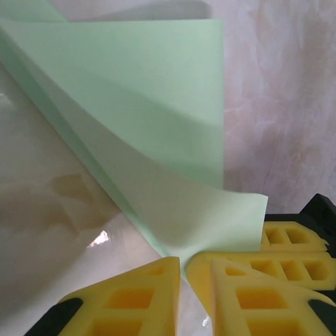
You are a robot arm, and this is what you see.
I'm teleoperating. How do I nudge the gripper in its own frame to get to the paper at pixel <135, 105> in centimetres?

Move the gripper 2.0 cm to the left, 5.1 cm up and 2.3 cm forward.

